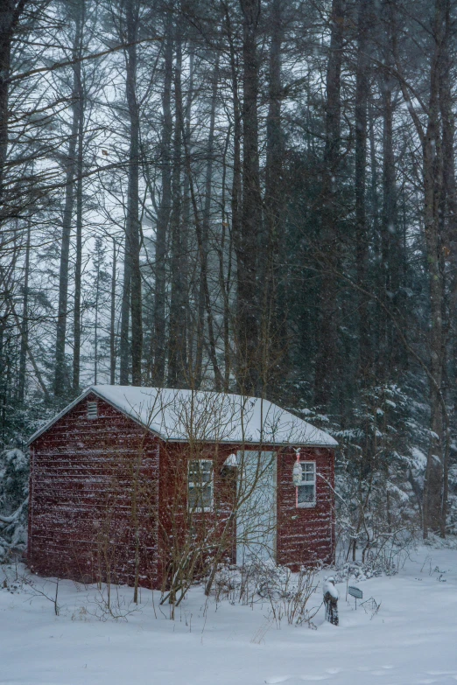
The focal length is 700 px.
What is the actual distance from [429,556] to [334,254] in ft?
30.8

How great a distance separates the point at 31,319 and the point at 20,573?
8815 millimetres

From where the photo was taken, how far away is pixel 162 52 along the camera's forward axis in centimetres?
2394

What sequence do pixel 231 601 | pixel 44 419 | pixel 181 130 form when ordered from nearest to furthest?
pixel 231 601 < pixel 44 419 < pixel 181 130

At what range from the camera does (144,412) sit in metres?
12.0

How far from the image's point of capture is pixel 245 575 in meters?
11.2

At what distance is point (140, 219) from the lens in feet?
78.7

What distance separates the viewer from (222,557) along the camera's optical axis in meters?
12.0

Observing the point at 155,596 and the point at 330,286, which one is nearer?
the point at 155,596

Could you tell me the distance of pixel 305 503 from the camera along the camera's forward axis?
14.0 metres

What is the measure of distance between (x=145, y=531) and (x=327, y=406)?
8.84 metres

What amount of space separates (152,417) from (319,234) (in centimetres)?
1200

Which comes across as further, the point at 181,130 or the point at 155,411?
the point at 181,130

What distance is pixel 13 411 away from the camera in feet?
58.3

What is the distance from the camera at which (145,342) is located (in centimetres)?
2555

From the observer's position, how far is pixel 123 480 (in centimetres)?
1223

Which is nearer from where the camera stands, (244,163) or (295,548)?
(295,548)

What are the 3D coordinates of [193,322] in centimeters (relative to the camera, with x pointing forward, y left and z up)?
(2142, 106, 62)

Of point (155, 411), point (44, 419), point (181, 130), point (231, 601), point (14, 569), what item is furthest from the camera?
point (181, 130)

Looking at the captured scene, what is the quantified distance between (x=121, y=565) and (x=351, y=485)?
6088mm

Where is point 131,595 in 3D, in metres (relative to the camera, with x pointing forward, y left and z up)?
(10.77, 1.50, -3.92)

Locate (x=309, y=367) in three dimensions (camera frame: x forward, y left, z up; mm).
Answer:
(21812, -2539, -796)

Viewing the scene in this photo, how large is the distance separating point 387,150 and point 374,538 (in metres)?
15.9
